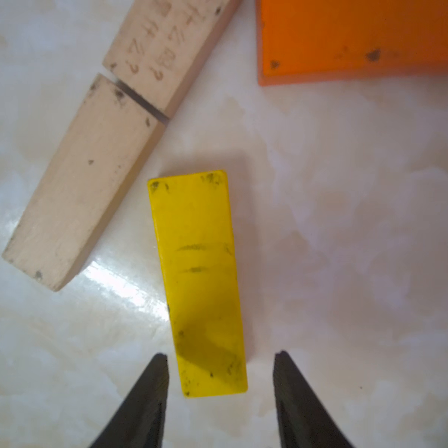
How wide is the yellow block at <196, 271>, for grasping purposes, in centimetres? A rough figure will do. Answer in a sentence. The yellow block at <196, 271> measures 3 centimetres across.
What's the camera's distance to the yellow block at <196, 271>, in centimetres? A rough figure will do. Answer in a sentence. From the lens, the yellow block at <196, 271> is about 9 centimetres away.
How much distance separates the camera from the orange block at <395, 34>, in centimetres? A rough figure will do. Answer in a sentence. The camera is separated from the orange block at <395, 34> by 8 centimetres.
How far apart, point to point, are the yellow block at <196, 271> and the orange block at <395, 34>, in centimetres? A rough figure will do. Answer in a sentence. Between the yellow block at <196, 271> and the orange block at <395, 34>, the distance is 10 centimetres.
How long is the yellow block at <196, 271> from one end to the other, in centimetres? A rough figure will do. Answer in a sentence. In the real world, the longest dimension of the yellow block at <196, 271> is about 8 centimetres.
